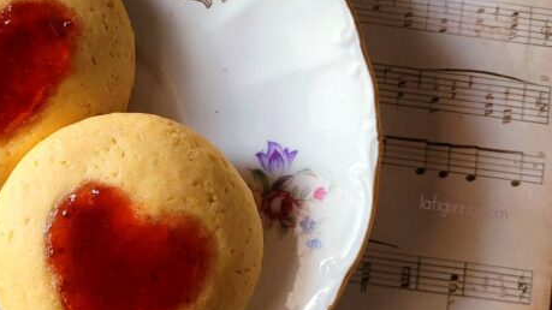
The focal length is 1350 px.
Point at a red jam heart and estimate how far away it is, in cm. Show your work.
Location: (123, 263)
Opposite edges: (47, 230), (196, 296)
Apparent span = √((196 - 47)² + (296 - 230)²) = 163 px
Physical span ≈ 4.5 cm
Distance = focal length · physical span / apparent span = 1350 · 4.5 / 163 = 37.3 cm
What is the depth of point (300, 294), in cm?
40.6
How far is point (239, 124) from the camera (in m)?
0.418
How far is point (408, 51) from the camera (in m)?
0.432
